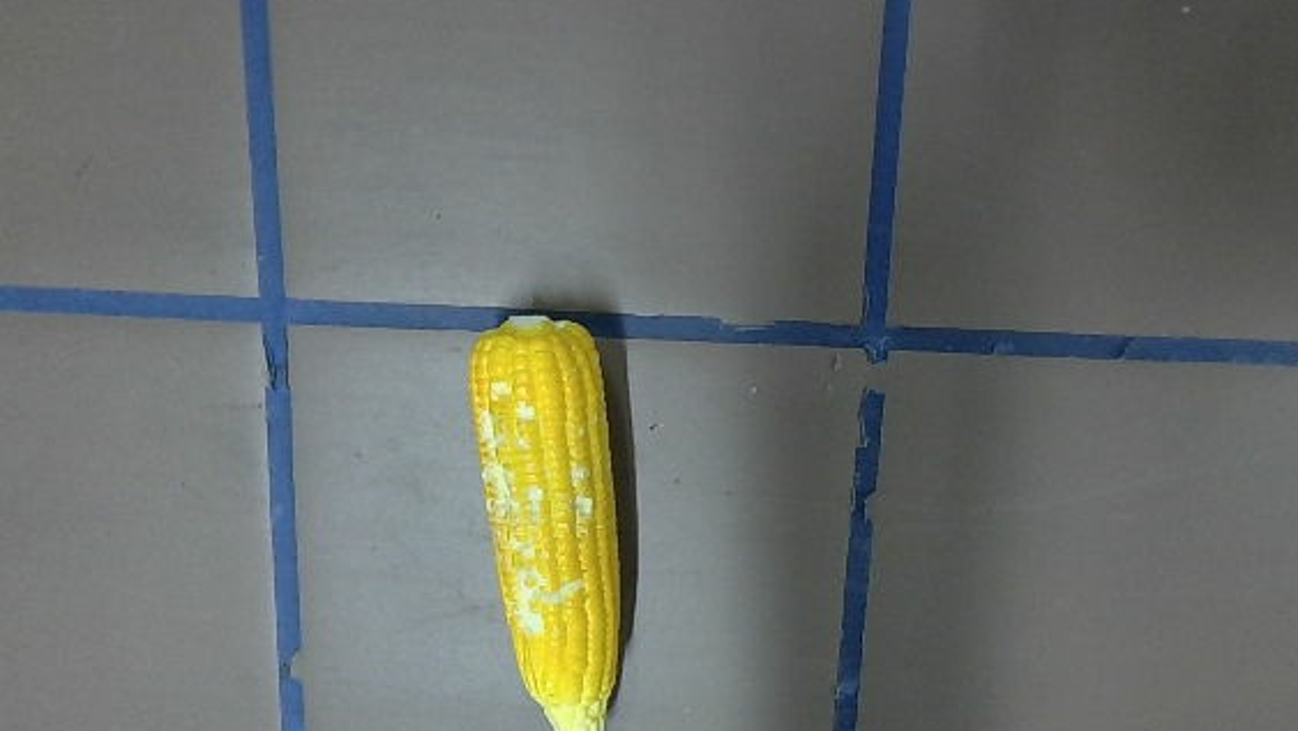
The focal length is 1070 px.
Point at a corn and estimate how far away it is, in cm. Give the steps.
Position in the image: (540, 418)
Opposite edges: (497, 545), (613, 528)
Size in pixels = √((613 - 497)² + (545 - 528)²) = 117 px
Physical size ≈ 4.4 cm
Distance from the camera = focal length · physical size / size in pixels = 1070 · 4.4 / 117 = 40.2 cm
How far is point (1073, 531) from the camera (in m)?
0.458
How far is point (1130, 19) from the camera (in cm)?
40.9
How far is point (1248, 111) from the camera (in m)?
0.418
